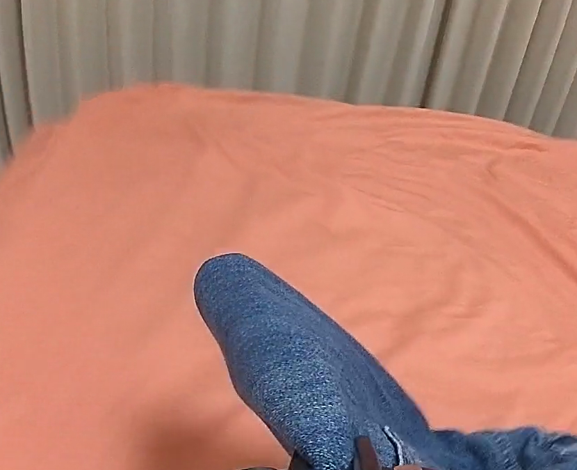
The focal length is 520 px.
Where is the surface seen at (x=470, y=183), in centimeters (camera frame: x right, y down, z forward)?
(28.5, -8.8, 79.7)

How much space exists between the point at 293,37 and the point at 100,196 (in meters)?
0.832

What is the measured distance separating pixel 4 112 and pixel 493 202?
3.936 ft

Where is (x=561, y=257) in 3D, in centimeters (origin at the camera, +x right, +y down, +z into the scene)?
(38.8, 2.1, 68.0)

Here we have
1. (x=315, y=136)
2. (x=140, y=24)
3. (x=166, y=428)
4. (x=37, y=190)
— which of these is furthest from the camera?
(x=140, y=24)

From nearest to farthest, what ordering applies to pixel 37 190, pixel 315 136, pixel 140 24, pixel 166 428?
pixel 166 428, pixel 37 190, pixel 315 136, pixel 140 24

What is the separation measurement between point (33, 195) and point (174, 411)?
37.8cm

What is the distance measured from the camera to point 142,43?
4.033 ft

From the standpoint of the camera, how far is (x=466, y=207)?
0.744 metres

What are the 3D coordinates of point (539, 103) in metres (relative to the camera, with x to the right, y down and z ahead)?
(0.812, -0.467, 1.564)

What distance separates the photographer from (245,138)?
789 mm

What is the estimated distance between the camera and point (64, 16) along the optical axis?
1.134 m

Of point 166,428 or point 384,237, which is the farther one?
point 384,237

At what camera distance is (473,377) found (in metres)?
0.497

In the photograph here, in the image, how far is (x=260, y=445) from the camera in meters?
0.411

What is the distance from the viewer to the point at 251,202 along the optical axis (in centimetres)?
67.7

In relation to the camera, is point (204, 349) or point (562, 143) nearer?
point (204, 349)

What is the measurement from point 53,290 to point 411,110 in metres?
0.698

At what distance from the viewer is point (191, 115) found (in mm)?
826

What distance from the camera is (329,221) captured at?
667mm

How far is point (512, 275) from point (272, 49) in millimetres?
928

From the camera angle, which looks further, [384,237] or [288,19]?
[288,19]

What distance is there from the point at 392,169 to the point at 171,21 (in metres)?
0.760
